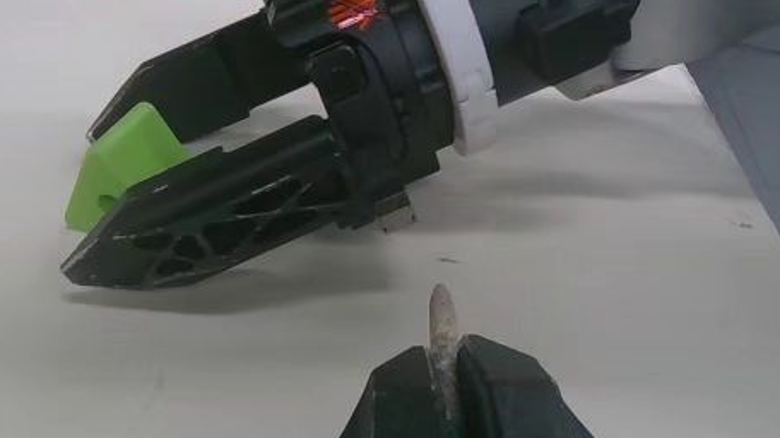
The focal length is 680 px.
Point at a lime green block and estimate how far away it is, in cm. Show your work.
Location: (122, 177)
Endpoints: (69, 200), (168, 127)
Apparent size = √((168 - 69)² + (200 - 127)²) = 123 px
Real size ≈ 3.4 cm
Depth = focal length · real size / apparent size = 680 · 3.4 / 123 = 18.8 cm
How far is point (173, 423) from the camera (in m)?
0.150
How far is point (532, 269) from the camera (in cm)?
18.9
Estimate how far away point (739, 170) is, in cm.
23.4
